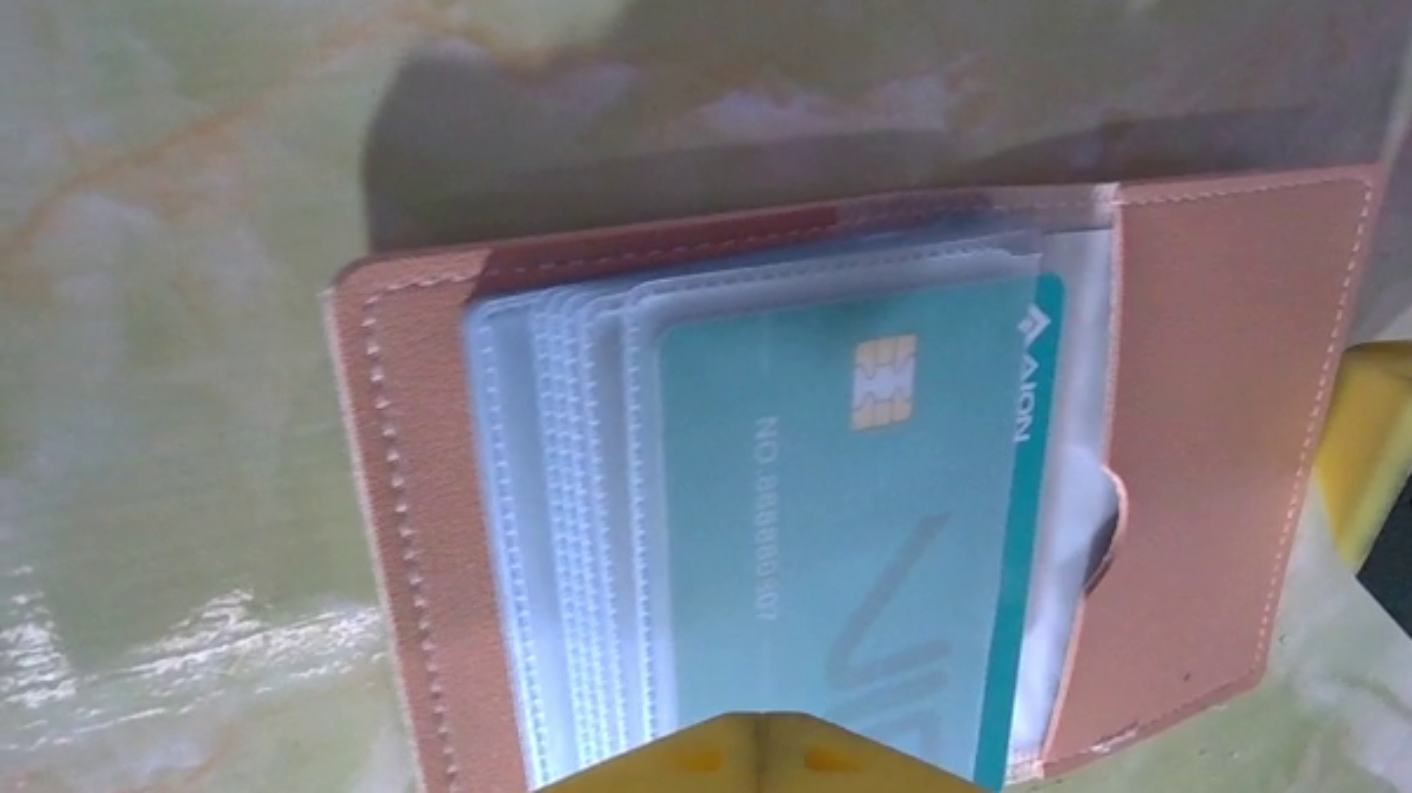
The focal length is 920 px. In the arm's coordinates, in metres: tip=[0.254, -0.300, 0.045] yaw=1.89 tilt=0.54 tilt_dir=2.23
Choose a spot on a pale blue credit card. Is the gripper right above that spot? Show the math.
Pale blue credit card: pixel (836, 435)
Going straight down, the gripper lands at: (699, 635)
Gap right in the image: about 0.017 m
Gap up in the image: about 0.022 m
Image right, in the arm's axes = (cos(yaw), sin(yaw)) = (cos(1.89), sin(1.89)) = (-0.314, 0.949)
Image up, in the arm's axes = (-sin(yaw), cos(yaw)) = (-0.949, -0.314)
Move = gap right * image right + gap up * image up = 0.017 * (-0.314, 0.949) + 0.022 * (-0.949, -0.314) = (-0.026, 0.009) m
Goal = tip + move = (0.254, -0.300) + (-0.026, 0.009) = (0.228, -0.291) m
Distance to move = sqrt((-0.026)^2 + 0.009^2) = 0.028 m
Lined up (within 0.02 m)? 0.028 >= 0.02, so no
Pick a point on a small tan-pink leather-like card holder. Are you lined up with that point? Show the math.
Small tan-pink leather-like card holder: pixel (1237, 266)
Going straight down, the gripper lands at: (699, 635)
Gap right in the image: about 0.100 m
Gap up in the image: about 0.034 m
Image right, in the arm's axes = (cos(yaw), sin(yaw)) = (cos(1.89), sin(1.89)) = (-0.314, 0.949)
Image up, in the arm's axes = (-sin(yaw), cos(yaw)) = (-0.949, -0.314)
Move = gap right * image right + gap up * image up = 0.100 * (-0.314, 0.949) + 0.034 * (-0.949, -0.314) = (-0.064, 0.084) m
Goal = tip + move = (0.254, -0.300) + (-0.064, 0.084) = (0.190, -0.216) m
Distance to move = sqrt((-0.064)^2 + 0.084^2) = 0.106 m
Lined up (within 0.02 m)? 0.106 >= 0.02, so no
